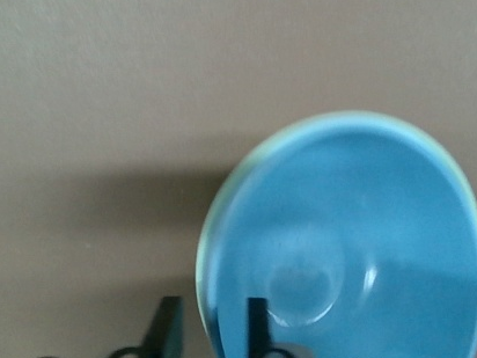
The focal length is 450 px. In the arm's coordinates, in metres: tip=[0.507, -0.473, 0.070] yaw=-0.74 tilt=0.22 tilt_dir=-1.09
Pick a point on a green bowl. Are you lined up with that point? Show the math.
Green bowl: at (207, 261)
Spot straight below the gripper: (213, 325)
Gap right in the picture ≈ 0.000 m
Gap up in the picture ≈ 0.019 m
Picture right, in the arm's axes = (cos(yaw), sin(yaw)) = (cos(-0.74), sin(-0.74)) = (0.738, -0.674)
Picture up, in the arm's axes = (-sin(yaw), cos(yaw)) = (0.674, 0.738)
Move = gap right × picture right + gap up × picture up = 0.000 × (0.738, -0.674) + 0.019 × (0.674, 0.738) = (0.013, 0.014) m
Goal = tip + move = (0.507, -0.473) + (0.013, 0.014) = (0.520, -0.459) m
Length of the move = √(0.013² + 0.014²) = 0.019 m
Lined up (within 0.02 m)? 0.019 < 0.02, so yes
